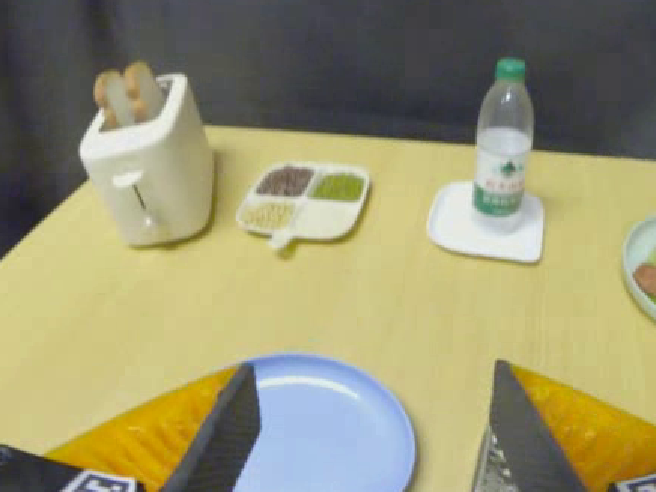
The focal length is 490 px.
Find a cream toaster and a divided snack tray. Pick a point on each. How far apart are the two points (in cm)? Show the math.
Cream toaster: at (151, 169), depth ≈ 52.0 cm
Divided snack tray: at (303, 200), depth ≈ 63.1 cm
Gap in the image plane ≈ 16.8 cm
Depth gap = 63.1 − 52.0 = 11.1 cm
Total distance = √(gap in the image plane² + depth gap²) = √(16.8² + 11.1²) = 20.1 cm
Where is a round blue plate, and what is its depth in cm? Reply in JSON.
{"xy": [328, 447], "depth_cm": 34.8}
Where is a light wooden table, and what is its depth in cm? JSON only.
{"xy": [396, 312], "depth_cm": 48.8}
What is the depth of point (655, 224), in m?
0.543
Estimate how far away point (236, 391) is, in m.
0.121
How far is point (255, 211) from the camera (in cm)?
61.6
